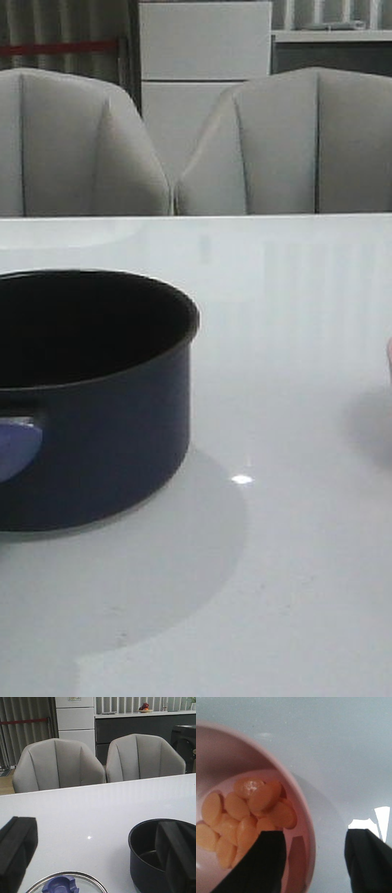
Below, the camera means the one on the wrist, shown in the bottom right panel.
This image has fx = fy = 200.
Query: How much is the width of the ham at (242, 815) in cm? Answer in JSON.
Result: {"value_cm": 2.1}
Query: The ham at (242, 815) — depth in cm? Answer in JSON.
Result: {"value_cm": 15.4}
